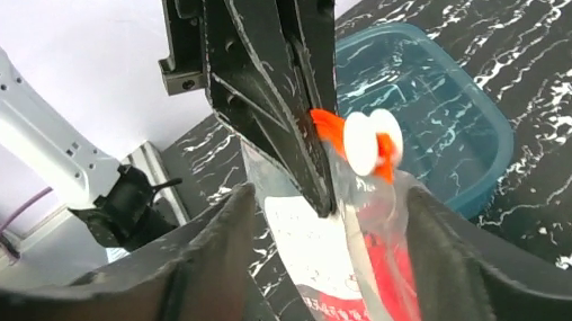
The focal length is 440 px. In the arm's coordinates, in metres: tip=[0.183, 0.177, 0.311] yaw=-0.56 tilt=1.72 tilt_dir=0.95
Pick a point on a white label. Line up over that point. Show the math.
White label: at (312, 249)
Going straight down, the gripper lands at: (347, 225)
Offset right in the picture ≈ -0.028 m
Offset up in the picture ≈ 0.015 m (measured in the arm's xy plane; from this camera angle, the point appears below the landing spot)
Picture right, in the arm's axes = (cos(yaw), sin(yaw)) = (cos(-0.56), sin(-0.56)) = (0.847, -0.531)
Picture up, in the arm's axes = (-sin(yaw), cos(yaw)) = (0.531, 0.847)
Move = offset right × picture right + offset up × picture up = -0.028 × (0.847, -0.531) + 0.015 × (0.531, 0.847) = (-0.016, 0.028) m
Target = tip + move = (0.183, 0.177) + (-0.016, 0.028) = (0.167, 0.205) m
Distance to move = √((-0.016)² + 0.028²) = 0.032 m
Lined up already (within 0.02 m)? 0.032 ≥ 0.02, so no
